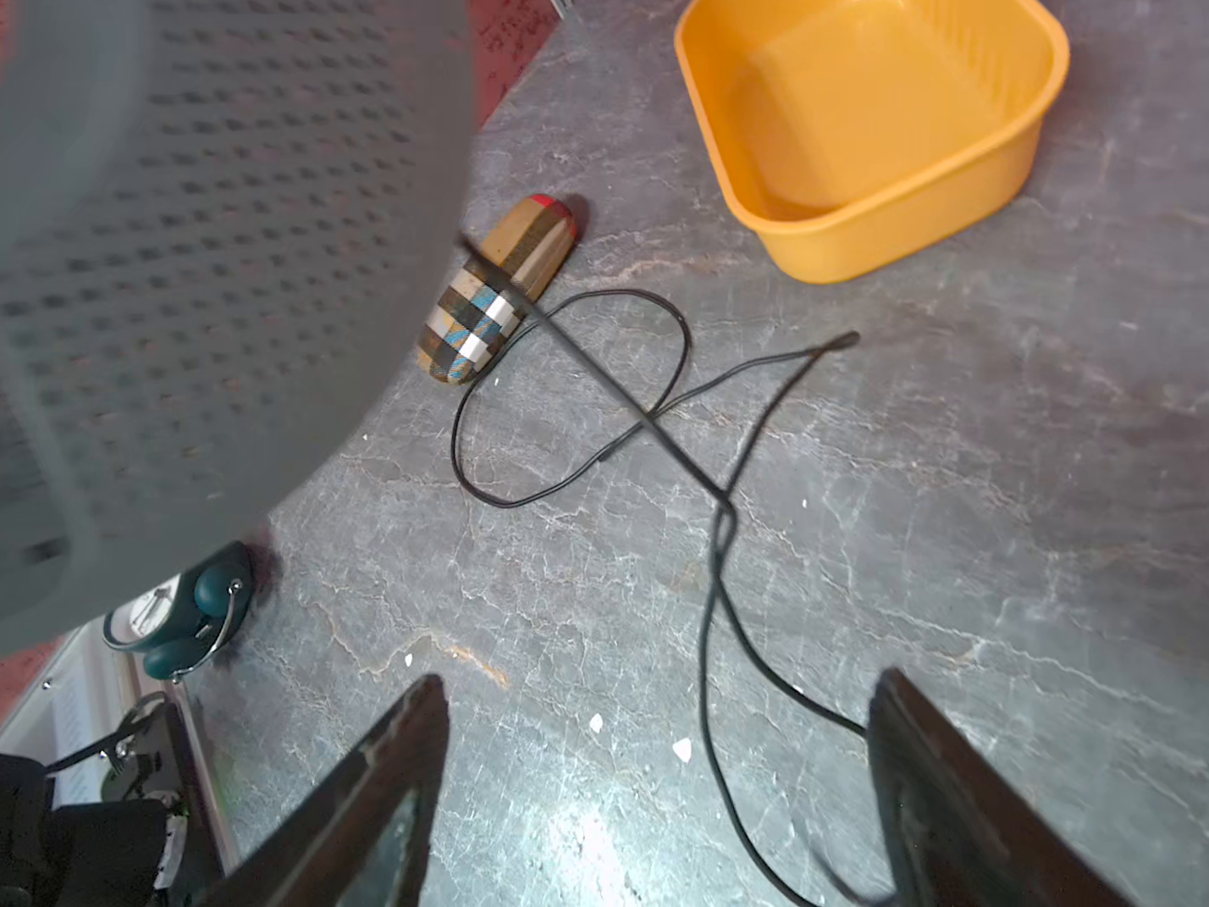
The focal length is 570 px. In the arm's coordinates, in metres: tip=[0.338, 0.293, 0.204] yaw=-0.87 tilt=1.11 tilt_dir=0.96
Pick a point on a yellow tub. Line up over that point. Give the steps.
Yellow tub: pixel (871, 58)
Spot straight below the gripper: (856, 751)
Error right in the image ≈ 0.090 m
Error up in the image ≈ 0.375 m
Image right, in the arm's axes = (cos(yaw), sin(yaw)) = (cos(-0.87), sin(-0.87)) = (0.645, -0.764)
Image up, in the arm's axes = (-sin(yaw), cos(yaw)) = (0.764, 0.645)
Move = error right · image right + error up · image up = 0.090 · (0.645, -0.764) + 0.375 · (0.764, 0.645) = (0.345, 0.173) m
Goal = tip + move = (0.338, 0.293) + (0.345, 0.173) = (0.683, 0.466) m
Distance to move = √(0.345² + 0.173²) = 0.386 m
Lined up before moving (within 0.02 m)? 0.386 ≥ 0.02, so no
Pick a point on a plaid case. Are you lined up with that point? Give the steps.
Plaid case: pixel (527, 245)
Spot straight below the gripper: (856, 751)
Error right in the image ≈ -0.172 m
Error up in the image ≈ 0.311 m
Image right, in the arm's axes = (cos(yaw), sin(yaw)) = (cos(-0.87), sin(-0.87)) = (0.645, -0.764)
Image up, in the arm's axes = (-sin(yaw), cos(yaw)) = (0.764, 0.645)
Move = error right · image right + error up · image up = -0.172 · (0.645, -0.764) + 0.311 · (0.764, 0.645) = (0.127, 0.332) m
Goal = tip + move = (0.338, 0.293) + (0.127, 0.332) = (0.465, 0.625) m
Distance to move = √(0.127² + 0.332²) = 0.355 m
Lined up (within 0.02 m)? 0.355 ≥ 0.02, so no
